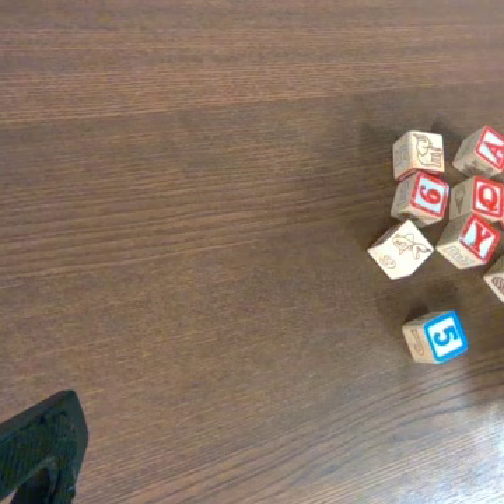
Question: 20 millimeters of clearance, enough for the tan cube near x=419, y=146? True or false?
Answer: false

Question: What depth does the camera see the tan cube near x=419, y=146 at?
Answer: 349 millimeters

